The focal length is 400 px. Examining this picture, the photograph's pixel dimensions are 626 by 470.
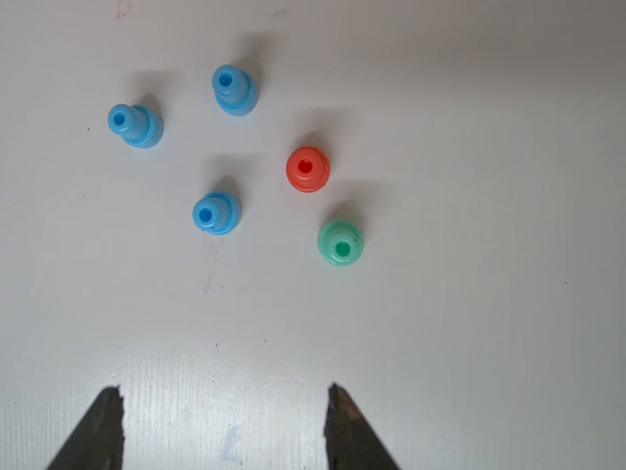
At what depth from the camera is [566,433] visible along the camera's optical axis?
269 millimetres

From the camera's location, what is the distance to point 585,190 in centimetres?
25.8

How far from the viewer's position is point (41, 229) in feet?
0.832

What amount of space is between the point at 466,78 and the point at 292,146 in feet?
0.349

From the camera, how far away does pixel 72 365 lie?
262 millimetres

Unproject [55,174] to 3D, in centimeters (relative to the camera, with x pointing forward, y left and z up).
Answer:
(25.0, 18.5, 4.0)

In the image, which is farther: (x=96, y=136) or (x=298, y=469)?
(x=298, y=469)

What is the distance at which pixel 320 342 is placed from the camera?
10.38 inches

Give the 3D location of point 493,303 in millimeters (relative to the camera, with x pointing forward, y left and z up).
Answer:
(262, -99, -34)

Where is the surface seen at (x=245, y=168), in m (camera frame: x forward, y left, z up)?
(0.253, 0.045, 0.041)

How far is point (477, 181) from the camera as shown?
0.841ft

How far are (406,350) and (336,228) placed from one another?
0.279 ft

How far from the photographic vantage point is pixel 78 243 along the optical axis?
0.255m

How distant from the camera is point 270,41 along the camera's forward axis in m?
0.246

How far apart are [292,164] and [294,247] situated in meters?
0.058

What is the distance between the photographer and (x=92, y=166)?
0.822 ft

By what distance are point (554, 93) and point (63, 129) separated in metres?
0.311

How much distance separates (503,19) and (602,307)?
0.522 ft

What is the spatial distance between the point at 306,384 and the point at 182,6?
24.6 cm
